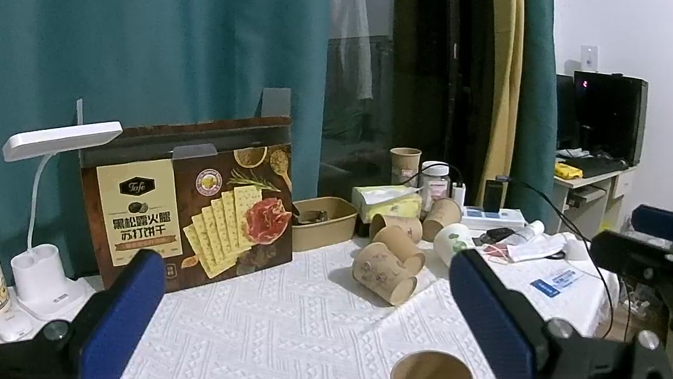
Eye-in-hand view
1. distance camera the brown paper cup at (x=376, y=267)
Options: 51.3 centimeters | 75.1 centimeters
51.3 centimeters
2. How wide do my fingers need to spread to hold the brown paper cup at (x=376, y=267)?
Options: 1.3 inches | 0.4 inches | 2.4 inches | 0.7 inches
2.4 inches
